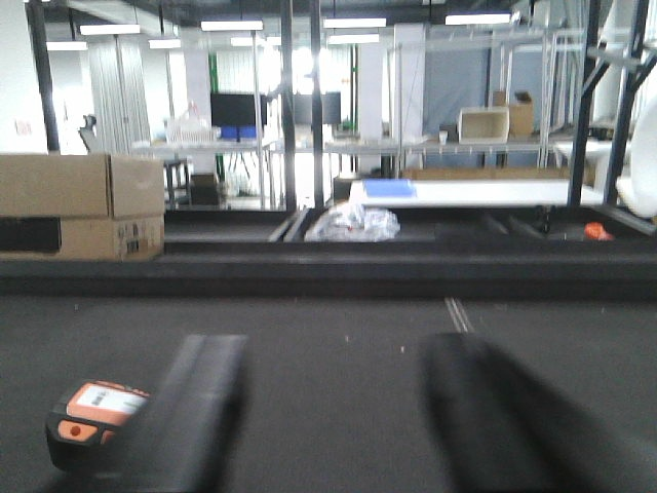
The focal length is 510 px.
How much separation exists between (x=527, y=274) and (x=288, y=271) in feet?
1.489

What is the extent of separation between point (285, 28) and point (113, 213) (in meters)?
0.929

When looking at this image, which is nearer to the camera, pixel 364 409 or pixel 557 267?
pixel 364 409

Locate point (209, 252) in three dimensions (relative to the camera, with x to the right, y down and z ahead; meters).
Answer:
(-0.290, 0.055, 1.303)

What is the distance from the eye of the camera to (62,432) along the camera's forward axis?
338 mm

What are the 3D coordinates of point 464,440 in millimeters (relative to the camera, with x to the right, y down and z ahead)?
(23, 34, 84)

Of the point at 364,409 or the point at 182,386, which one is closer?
the point at 182,386

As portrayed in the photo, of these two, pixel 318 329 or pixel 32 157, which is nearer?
pixel 318 329

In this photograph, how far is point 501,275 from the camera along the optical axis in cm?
97.6

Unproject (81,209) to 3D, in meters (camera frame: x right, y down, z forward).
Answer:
(-0.487, -0.043, 1.041)

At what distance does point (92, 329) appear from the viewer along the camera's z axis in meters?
0.905

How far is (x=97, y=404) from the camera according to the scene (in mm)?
362

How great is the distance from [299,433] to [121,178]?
0.704m

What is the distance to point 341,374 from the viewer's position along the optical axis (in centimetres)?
73.6

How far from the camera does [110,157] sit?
1.013 meters

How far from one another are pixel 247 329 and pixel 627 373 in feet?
1.900

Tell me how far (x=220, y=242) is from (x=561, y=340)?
2.652ft

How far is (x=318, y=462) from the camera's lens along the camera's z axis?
0.560m

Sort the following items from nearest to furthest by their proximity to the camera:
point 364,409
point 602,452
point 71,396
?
point 602,452 < point 71,396 < point 364,409

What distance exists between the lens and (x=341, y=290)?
1.012 metres

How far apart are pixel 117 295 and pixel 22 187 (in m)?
0.286

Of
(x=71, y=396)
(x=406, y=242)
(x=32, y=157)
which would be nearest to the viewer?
(x=71, y=396)

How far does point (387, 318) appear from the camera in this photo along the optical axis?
913 millimetres
